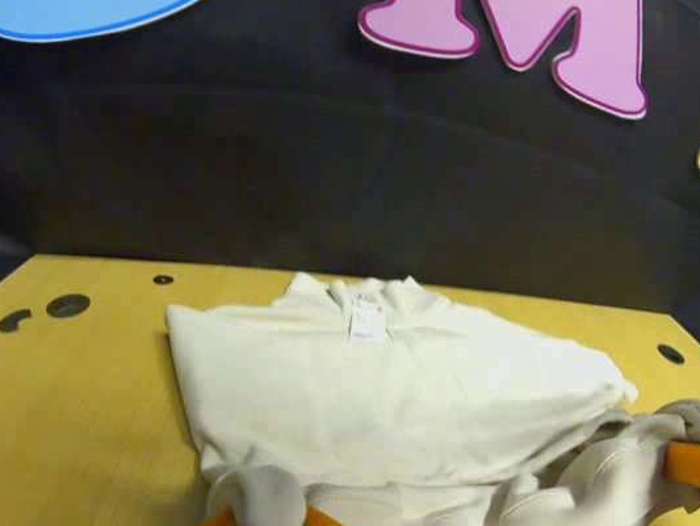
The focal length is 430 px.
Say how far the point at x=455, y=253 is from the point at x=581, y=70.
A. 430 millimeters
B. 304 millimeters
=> B
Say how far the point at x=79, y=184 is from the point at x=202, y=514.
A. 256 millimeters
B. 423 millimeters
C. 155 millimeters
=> B
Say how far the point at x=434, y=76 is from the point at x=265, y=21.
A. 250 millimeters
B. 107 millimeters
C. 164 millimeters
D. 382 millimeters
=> C
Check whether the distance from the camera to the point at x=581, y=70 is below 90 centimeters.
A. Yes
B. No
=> A
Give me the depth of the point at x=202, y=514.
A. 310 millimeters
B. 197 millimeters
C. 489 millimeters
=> B
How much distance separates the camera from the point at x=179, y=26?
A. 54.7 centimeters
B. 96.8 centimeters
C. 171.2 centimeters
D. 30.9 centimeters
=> D
